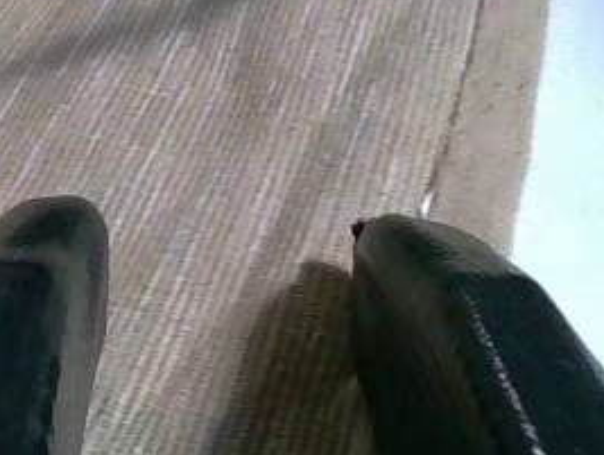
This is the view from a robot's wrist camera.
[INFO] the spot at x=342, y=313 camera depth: 11.3cm.
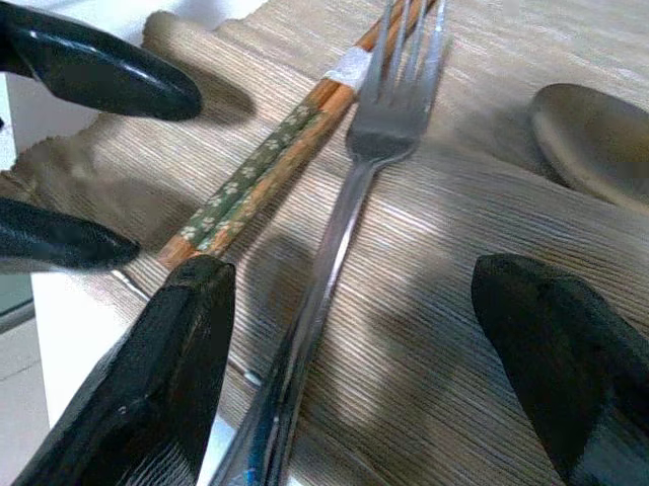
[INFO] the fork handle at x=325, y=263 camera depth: 11.7cm.
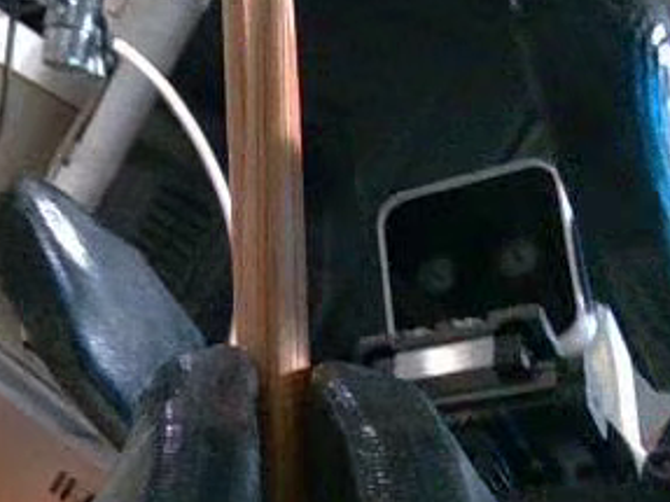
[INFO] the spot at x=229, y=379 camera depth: 8.5cm.
